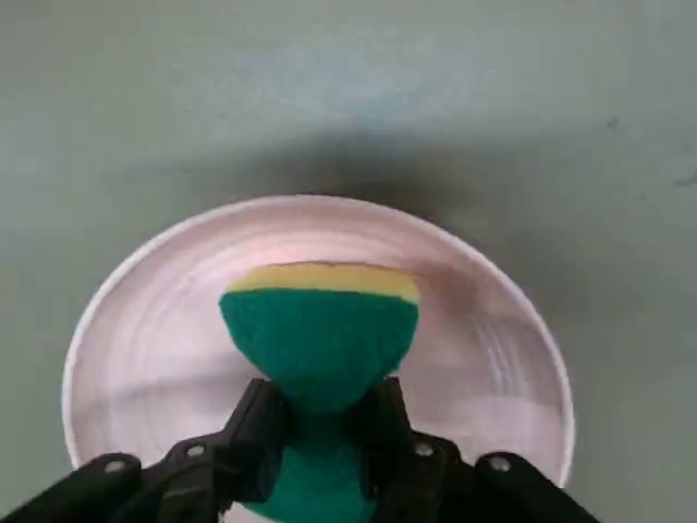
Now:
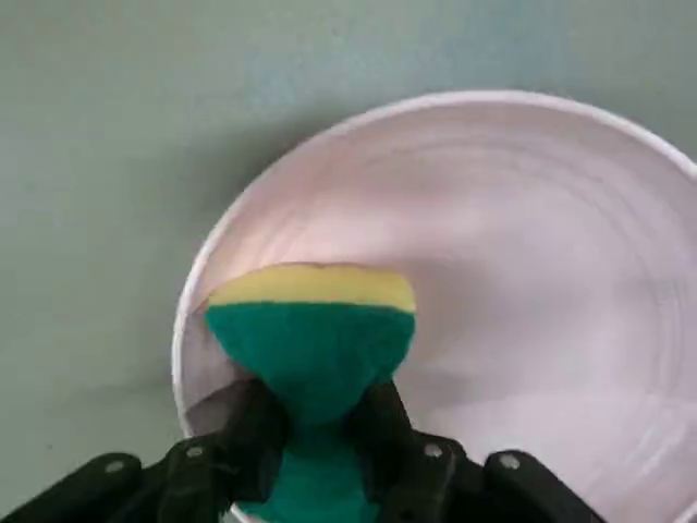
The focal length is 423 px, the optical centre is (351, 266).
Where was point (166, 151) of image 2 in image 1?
[77, 218]
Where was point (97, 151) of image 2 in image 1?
[17, 213]
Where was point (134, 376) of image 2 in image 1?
[46, 406]
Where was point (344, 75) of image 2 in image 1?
[227, 167]
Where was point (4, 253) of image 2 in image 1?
out of view
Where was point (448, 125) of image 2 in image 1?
[303, 219]
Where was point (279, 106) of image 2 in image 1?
[173, 188]
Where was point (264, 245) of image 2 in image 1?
[155, 304]
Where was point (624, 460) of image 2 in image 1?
hidden
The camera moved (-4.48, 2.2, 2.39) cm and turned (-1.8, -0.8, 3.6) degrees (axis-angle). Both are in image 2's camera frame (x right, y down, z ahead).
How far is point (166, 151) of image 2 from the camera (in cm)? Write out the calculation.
Match in image 1: (77, 218)
Lens distortion: small
Corrected for the turn = (77, 218) rotated by (1.8, 0.8, -3.6) degrees = (82, 222)
Shift in x = 82 - 166 = -84 px
Pixels from centre = 82 - 351 = -269 px
Depth = (focal length * move right - pixels from centre * move ahead) / shift = (423 * (-4.48) - (-269) * 2.39) / (-84) = (-1895.04 - (-642.91)) / (-84) = -1252.13 / (-84) = 14.9 cm
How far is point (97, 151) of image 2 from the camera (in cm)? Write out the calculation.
Match in image 1: (17, 213)
Lens distortion: small
Corrected for the turn = (17, 213) rotated by (1.8, 0.8, -3.6) degrees = (22, 221)
Shift in x = 22 - 97 = -75 px
Pixels from centre = 22 - 351 = -329 px
Depth = (focal length * move right - pixels from centre * move ahead) / shift = (423 * (-4.48) - (-329) * 2.39) / (-75) = (-1895.04 - (-786.31)) / (-75) = -1108.73 / (-75) = 14.8 cm
